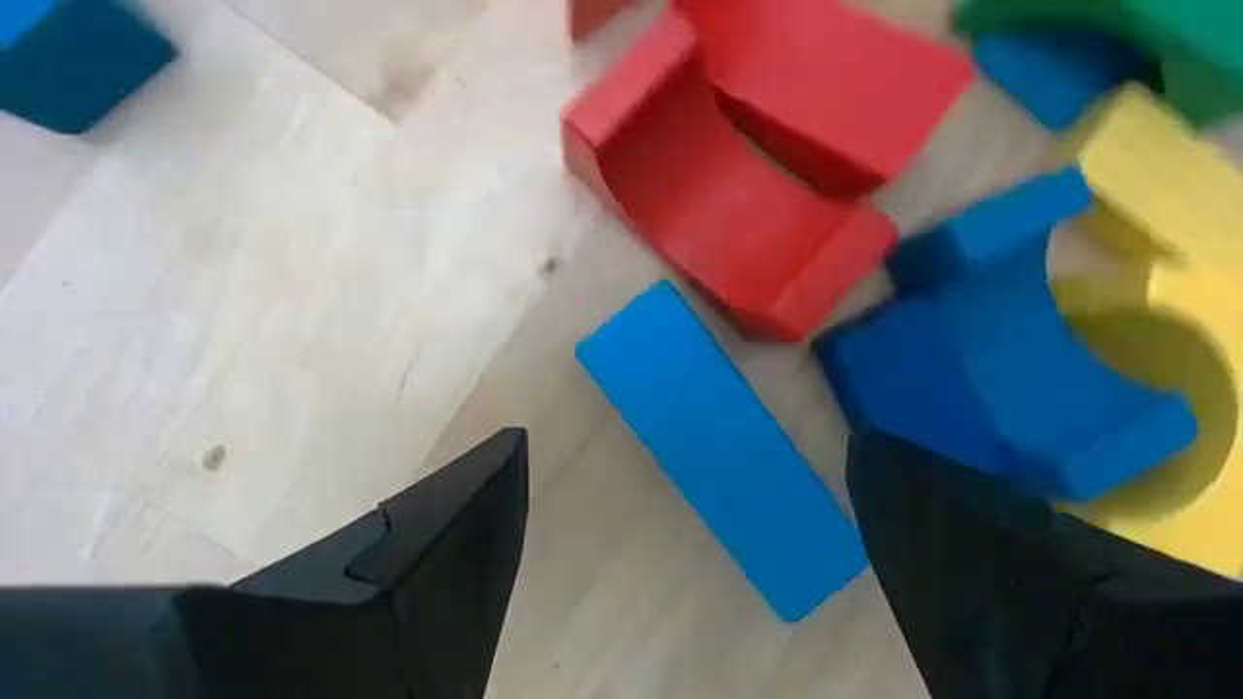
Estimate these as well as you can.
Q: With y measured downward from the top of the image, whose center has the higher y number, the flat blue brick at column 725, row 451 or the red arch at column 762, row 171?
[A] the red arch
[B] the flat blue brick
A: B
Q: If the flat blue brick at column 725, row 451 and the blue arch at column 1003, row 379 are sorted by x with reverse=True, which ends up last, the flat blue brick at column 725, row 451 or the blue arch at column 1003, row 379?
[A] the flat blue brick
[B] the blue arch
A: A
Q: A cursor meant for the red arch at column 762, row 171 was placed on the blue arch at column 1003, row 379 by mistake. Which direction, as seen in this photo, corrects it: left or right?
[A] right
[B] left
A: B
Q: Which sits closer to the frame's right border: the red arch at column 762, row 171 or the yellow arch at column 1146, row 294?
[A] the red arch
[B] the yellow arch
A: B
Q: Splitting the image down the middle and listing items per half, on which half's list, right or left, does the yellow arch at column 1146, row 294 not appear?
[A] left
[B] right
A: A
